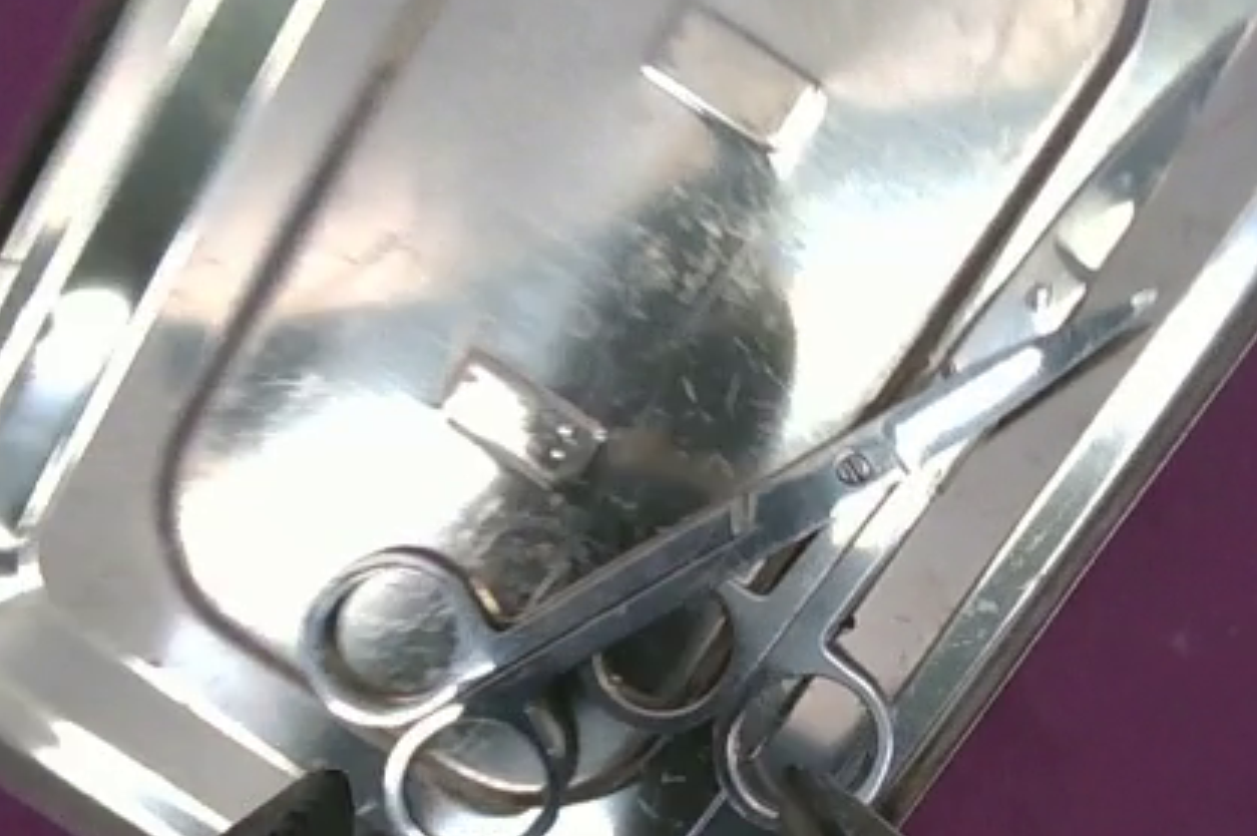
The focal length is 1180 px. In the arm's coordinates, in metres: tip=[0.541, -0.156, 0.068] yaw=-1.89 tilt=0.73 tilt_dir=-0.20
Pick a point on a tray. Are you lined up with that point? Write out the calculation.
Tray: at (476, 209)
Where the gripper would land if lowered vertically: (605, 707)
Error right in the picture ~ -0.020 m
Error up in the picture ~ 0.078 m
Picture right, in the arm's axes = (cos(yaw), sin(yaw)) = (cos(-1.89), sin(-1.89)) = (-0.314, -0.949)
Picture up, in the arm's axes = (-sin(yaw), cos(yaw)) = (0.949, -0.314)
Move = error right * picture right + error up * picture up = -0.020 * (-0.314, -0.949) + 0.078 * (0.949, -0.314) = (0.080, -0.006) m
Goal = tip + move = (0.541, -0.156) + (0.080, -0.006) = (0.621, -0.162) m
Length of the move = sqrt(0.080**2 + (-0.006)**2) = 0.080 m
Lined up (within 0.02 m)? 0.080 >= 0.02, so no
